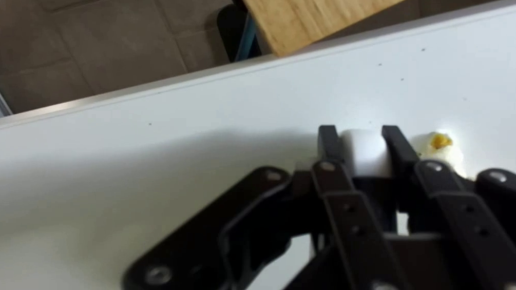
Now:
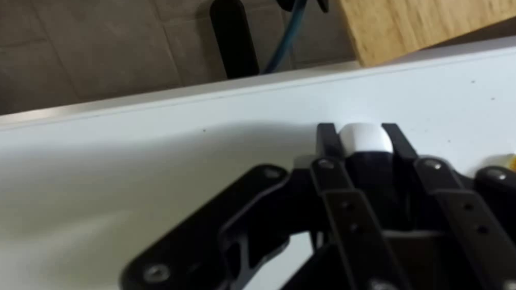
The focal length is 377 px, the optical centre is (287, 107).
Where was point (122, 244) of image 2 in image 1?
[98, 233]
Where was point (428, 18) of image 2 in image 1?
[325, 8]
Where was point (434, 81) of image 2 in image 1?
[344, 66]
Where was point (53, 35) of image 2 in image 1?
[76, 54]
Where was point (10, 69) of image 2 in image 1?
[40, 88]
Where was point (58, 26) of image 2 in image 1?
[80, 45]
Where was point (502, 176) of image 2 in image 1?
on the gripper
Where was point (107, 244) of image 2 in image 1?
[85, 234]
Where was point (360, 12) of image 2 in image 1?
[264, 7]
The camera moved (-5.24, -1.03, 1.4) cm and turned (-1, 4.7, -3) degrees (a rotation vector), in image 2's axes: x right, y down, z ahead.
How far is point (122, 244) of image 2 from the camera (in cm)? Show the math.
Match in image 1: (98, 233)
Lens distortion: small
Corrected for the turn = (98, 233) rotated by (1, -4.7, 3) degrees = (52, 220)
Parallax in x = 52 - 122 = -70 px
Pixels from centre = 52 - 287 = -235 px
Depth = (focal length · move right - pixels from centre · move ahead) / parallax = (377 · (-5.24) - (-235) · 1.4) / (-70) = (-1975.48 - (-329)) / (-70) = -1646.48 / (-70) = 23.5 cm
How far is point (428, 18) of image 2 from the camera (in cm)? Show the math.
Match in image 1: (325, 8)
Lens distortion: small
Corrected for the turn = (325, 8) rotated by (1, -4.7, 3) degrees = (299, 3)
Parallax in x = 299 - 428 = -129 px
Pixels from centre = 299 - 287 = 12 px
Depth = (focal length · move right - pixels from centre · move ahead) / parallax = (377 · (-5.24) - 12 · 1.4) / (-129) = (-1975.48 - 16.8) / (-129) = -1992.28 / (-129) = 15.4 cm
